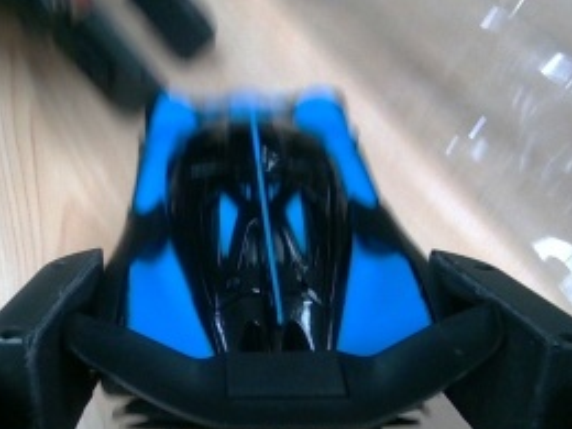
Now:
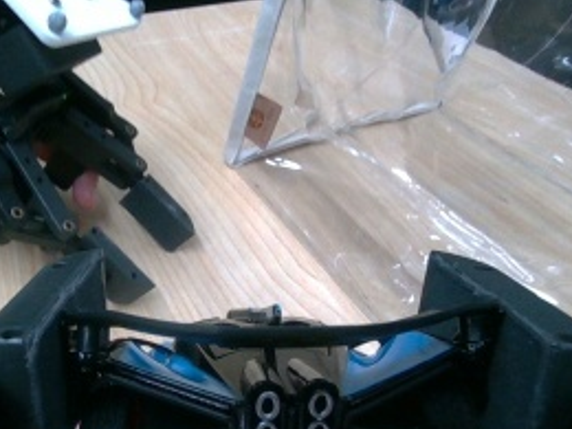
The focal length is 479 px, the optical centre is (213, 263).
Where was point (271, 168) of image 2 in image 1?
out of view
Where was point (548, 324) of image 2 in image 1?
on the gripper
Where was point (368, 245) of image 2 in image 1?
[435, 69]
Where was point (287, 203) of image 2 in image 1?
[333, 19]
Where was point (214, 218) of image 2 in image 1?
[241, 32]
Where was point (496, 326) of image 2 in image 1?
on the gripper
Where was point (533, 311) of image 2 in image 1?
on the gripper
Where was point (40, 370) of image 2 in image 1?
on the gripper
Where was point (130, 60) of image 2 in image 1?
out of view
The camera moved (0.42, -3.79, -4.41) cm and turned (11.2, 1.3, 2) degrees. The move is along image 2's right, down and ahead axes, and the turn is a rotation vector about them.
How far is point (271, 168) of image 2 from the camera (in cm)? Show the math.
Match in image 1: out of view, so can't triangulate
Depth ~ 33.0 cm
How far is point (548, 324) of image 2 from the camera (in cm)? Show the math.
Match in image 1: it moves with the camera, so can't triangulate
Depth ~ 7.4 cm
